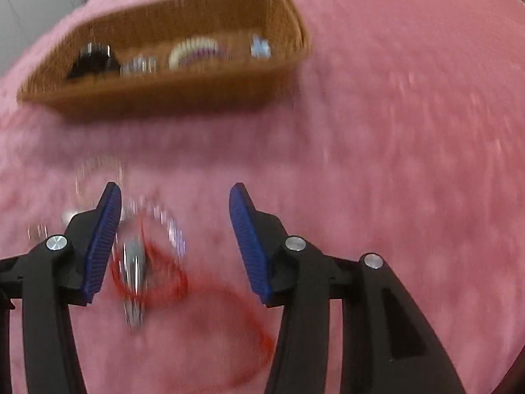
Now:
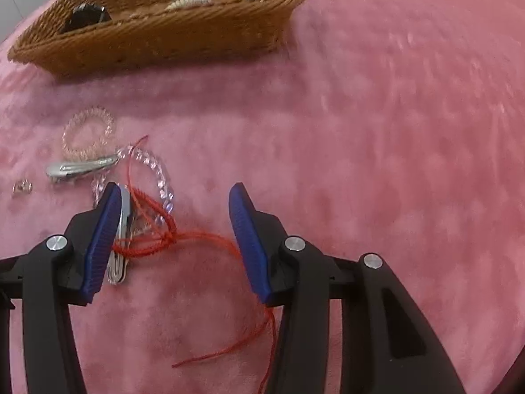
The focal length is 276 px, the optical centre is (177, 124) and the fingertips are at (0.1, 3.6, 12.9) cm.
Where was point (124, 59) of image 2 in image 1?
[133, 105]
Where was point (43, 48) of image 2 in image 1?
[54, 95]
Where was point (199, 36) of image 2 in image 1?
[207, 87]
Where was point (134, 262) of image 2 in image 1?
[149, 311]
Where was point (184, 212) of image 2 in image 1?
[194, 265]
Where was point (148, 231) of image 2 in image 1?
[161, 283]
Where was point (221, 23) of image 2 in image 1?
[228, 78]
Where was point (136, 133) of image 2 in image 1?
[148, 184]
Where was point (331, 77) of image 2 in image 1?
[333, 127]
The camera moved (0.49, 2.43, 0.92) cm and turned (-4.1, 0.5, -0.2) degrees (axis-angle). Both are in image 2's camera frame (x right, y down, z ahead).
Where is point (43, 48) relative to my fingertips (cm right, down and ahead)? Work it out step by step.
In image 1: (54, 95)
Lens distortion: too large to triangulate
Estimated depth ≈ 21.9 cm
Right of the camera ≈ -11.9 cm
Down from the camera ≈ -6.8 cm
From the fingertips = (right, down, depth) - fingertips = (-11.9, -6.8, 21.9) - (0.1, 3.6, 12.9) = (-12.0, -10.4, 9.0) cm
Between the fingers? no
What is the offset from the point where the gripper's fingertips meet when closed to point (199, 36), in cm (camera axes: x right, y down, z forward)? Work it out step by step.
In image 1: (207, 87)
Lens distortion: too large to triangulate
Estimated depth ≈ 20.2 cm
Right of the camera ≈ 1.7 cm
Down from the camera ≈ -6.7 cm
From the fingertips = (right, down, depth) - fingertips = (1.7, -6.7, 20.2) - (0.1, 3.6, 12.9) = (1.6, -10.3, 7.3) cm
Between the fingers? no
